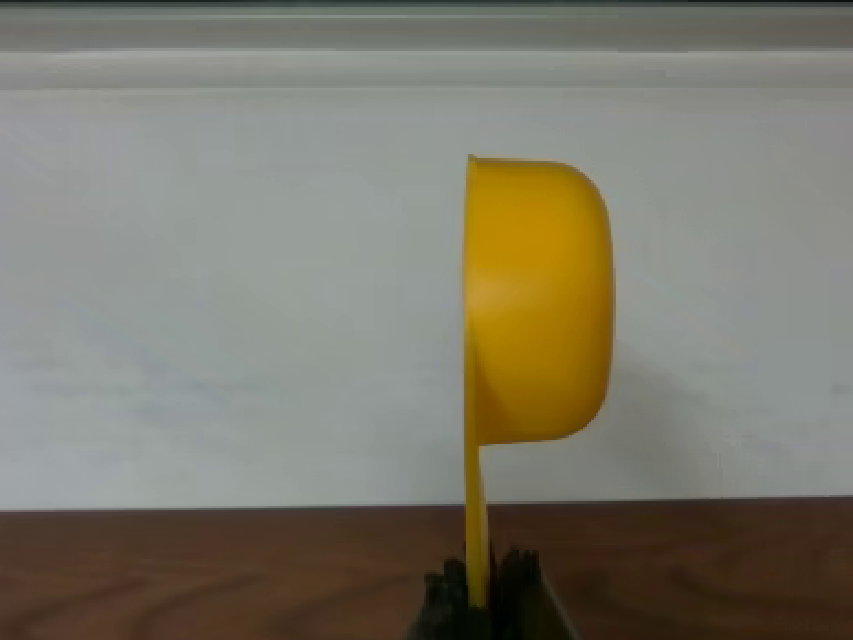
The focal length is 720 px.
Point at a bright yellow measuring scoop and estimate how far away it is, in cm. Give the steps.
Location: (537, 251)
Endpoints: (464, 382), (605, 382)
Span in the image = 605 - 464 = 141 px
True span ≈ 2.2 cm
Distance = focal length * true span / span in the image = 720 * 2.2 / 141 = 11.2 cm
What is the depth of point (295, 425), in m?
0.534
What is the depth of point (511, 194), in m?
0.114
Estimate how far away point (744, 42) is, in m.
0.375
